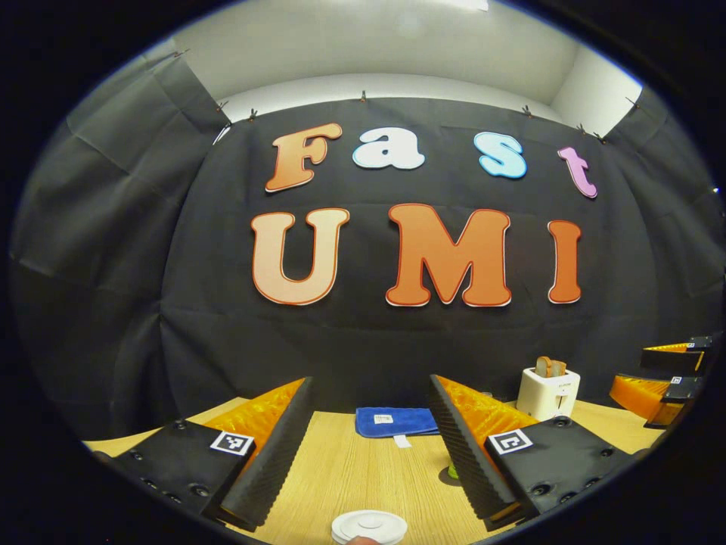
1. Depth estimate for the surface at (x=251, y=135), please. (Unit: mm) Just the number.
809
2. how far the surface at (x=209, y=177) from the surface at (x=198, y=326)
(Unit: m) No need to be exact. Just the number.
0.65
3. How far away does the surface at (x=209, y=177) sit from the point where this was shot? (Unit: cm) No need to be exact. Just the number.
76
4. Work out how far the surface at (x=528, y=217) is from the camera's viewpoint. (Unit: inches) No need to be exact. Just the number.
23
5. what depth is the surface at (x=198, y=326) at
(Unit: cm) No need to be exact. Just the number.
65
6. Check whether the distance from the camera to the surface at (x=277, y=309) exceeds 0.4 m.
Yes
